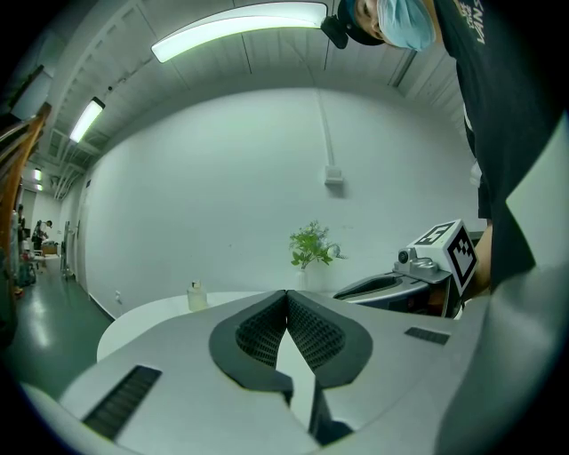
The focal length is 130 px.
Query: please estimate depth for the spot at (348,242)
Use a full sentence.
Result: From the lens, the spot at (348,242) is about 0.652 meters away.
Query: bottle visible?
Result: Yes
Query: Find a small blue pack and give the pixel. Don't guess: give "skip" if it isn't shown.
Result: skip
Query: How far is the spot at (379,140) from the spot at (235,254)? Use a full sentence.
Result: The real-world distance between the spot at (379,140) and the spot at (235,254) is approximately 1.166 meters.
